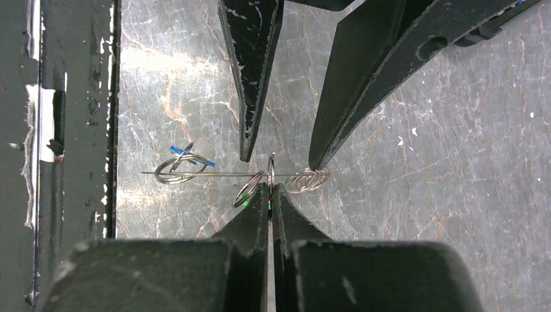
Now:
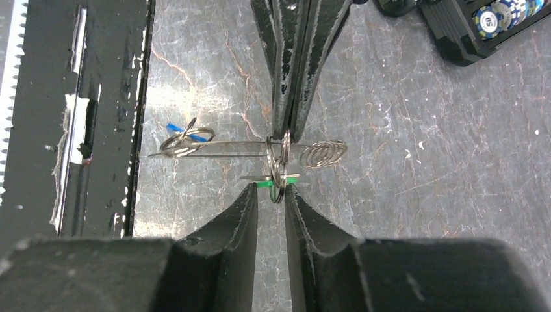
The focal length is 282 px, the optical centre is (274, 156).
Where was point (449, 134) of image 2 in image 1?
[444, 119]
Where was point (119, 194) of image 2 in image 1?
[98, 192]
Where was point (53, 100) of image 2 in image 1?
[13, 92]
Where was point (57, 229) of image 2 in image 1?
[34, 231]
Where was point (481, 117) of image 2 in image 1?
[477, 101]
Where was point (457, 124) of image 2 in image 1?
[453, 108]
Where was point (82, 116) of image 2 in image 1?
[48, 109]
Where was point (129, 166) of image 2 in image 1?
[106, 162]
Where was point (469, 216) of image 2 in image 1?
[457, 202]
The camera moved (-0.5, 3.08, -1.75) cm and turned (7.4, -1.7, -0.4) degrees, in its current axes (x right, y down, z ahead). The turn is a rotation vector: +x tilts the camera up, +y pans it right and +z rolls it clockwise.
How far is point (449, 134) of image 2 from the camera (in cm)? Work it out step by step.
Same point in image 1: (444, 119)
Lens distortion: small
With the camera's turn undone = (444, 119) rotated by (-7.4, 1.7, 0.4) degrees = (454, 157)
Parallax in y = 157 - 134 = 23 px
Pixels from centre = 157 - 156 = 1 px
Depth = (focal length * move down - pixels from centre * move ahead) / parallax = (282 * 3.08 - 1 * (-1.75)) / 23 = (868.56 - (-1.75)) / 23 = 870.31 / 23 = 37.8 cm
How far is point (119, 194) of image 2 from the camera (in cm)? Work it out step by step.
Same point in image 1: (98, 192)
Lens distortion: small
With the camera's turn undone = (98, 192) rotated by (-7.4, 1.7, 0.4) degrees = (105, 228)
Parallax in y = 228 - 194 = 34 px
Pixels from centre = 228 - 156 = 72 px
Depth = (focal length * move down - pixels from centre * move ahead) / parallax = (282 * 3.08 - 72 * (-1.75)) / 34 = (868.56 - (-126)) / 34 = 994.56 / 34 = 29.3 cm
